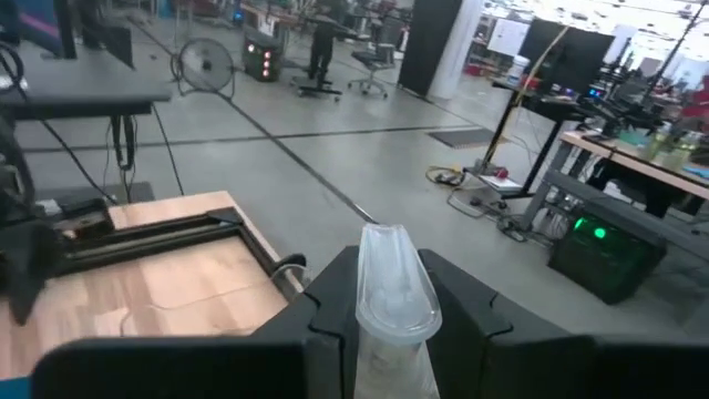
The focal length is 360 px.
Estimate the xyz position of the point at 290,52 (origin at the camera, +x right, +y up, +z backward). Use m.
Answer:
(-1.024, 2.389, -5.774)

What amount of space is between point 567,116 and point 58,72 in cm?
324.3

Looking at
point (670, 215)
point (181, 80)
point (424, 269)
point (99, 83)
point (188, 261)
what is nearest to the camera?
point (424, 269)

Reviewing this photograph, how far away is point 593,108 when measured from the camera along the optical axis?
283.8cm

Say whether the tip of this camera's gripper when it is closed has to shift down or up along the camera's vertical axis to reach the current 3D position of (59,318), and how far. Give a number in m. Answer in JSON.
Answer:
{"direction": "down", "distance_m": 0.154}

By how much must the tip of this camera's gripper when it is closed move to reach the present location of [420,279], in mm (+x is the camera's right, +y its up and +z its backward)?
(6, -1, 18)

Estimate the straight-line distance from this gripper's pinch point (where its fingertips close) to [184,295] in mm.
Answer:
601

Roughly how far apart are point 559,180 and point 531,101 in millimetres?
742

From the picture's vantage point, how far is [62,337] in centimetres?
49.9

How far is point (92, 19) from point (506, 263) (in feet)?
8.668

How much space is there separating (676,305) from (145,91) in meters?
3.436

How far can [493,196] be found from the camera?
351.5 centimetres

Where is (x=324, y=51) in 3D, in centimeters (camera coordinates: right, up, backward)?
(-44.9, 221.0, -530.4)

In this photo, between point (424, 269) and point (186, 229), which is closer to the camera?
point (424, 269)

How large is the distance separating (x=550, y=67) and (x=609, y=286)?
1805 mm

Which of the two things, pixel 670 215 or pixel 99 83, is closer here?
pixel 99 83

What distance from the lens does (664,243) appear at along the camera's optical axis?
7.218ft

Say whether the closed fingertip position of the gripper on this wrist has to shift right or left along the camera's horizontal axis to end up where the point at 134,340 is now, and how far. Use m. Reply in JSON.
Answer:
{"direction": "left", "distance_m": 0.033}

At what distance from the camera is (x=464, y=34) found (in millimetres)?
5796

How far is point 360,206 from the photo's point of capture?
2865 millimetres

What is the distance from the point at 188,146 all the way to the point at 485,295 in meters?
3.415

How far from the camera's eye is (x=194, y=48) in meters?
4.558

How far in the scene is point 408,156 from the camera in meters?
4.030

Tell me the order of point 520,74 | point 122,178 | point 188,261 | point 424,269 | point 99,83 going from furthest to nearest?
point 520,74, point 122,178, point 99,83, point 188,261, point 424,269

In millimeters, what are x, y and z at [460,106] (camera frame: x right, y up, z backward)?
(1892, 1682, -6416)

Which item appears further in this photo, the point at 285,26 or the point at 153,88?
the point at 285,26

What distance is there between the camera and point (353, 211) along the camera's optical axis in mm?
2794
